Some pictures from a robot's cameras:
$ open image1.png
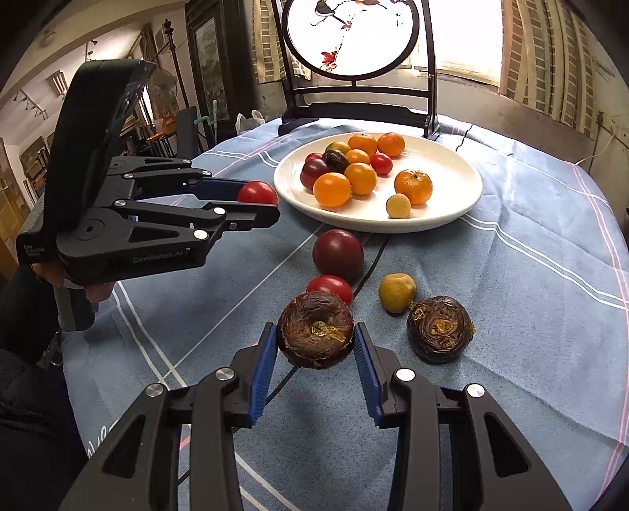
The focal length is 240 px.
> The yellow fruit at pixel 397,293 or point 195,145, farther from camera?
point 195,145
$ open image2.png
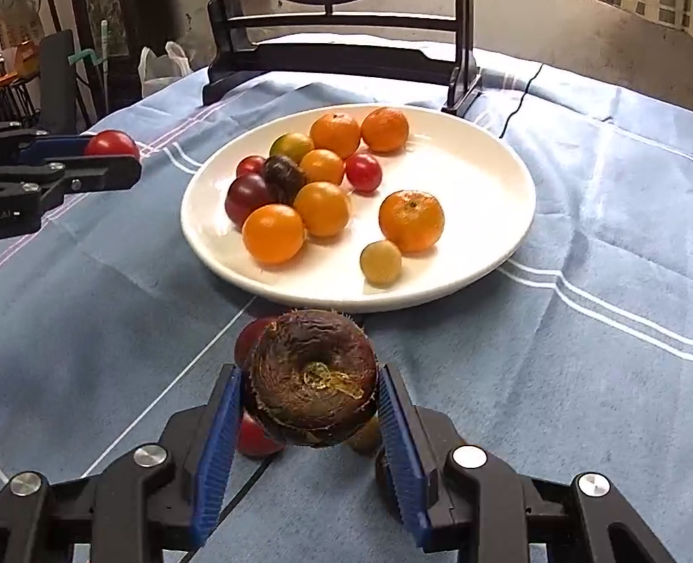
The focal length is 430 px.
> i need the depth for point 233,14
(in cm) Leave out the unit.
51.5
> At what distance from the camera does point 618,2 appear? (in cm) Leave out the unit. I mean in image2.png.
62.8
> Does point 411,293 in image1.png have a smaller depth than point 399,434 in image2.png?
No
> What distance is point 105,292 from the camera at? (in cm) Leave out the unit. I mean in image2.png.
27.5
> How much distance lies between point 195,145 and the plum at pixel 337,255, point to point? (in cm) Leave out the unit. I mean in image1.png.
210.2
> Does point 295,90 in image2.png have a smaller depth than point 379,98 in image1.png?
Yes
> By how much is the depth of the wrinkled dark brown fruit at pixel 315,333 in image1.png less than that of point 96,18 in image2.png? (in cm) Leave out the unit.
123.7
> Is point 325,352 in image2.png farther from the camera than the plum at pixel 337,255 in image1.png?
No
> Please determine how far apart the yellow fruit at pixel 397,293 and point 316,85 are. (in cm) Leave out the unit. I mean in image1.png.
144.2
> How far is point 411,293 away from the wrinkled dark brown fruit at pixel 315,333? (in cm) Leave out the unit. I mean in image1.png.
7.8
